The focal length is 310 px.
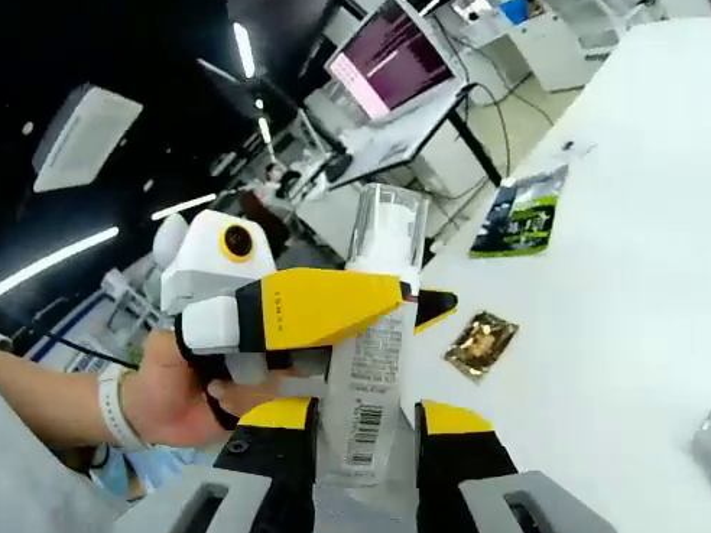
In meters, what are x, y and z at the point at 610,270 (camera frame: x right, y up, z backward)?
(0.221, -0.005, -0.198)

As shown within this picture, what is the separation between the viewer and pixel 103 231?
11.152 ft

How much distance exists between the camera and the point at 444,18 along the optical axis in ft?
12.19

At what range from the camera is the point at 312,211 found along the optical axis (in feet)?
5.45

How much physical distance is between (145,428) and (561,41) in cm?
282.9

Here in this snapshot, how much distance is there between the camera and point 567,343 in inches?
7.69

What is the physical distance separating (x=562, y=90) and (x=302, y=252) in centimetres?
269.7

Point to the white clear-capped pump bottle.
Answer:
(372, 331)

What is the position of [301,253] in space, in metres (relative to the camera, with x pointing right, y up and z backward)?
(-0.391, 0.093, -2.193)

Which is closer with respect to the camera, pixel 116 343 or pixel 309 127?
pixel 309 127

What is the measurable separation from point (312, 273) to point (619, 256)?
26.9cm

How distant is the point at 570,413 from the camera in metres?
0.16

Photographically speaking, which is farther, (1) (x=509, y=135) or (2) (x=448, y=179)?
(1) (x=509, y=135)

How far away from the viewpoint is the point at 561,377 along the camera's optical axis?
0.18 meters

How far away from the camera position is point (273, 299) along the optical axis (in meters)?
0.10

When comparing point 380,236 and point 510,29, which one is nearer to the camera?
point 380,236

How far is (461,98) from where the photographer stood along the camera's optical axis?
1.623 feet

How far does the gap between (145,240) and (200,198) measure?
1.26 m
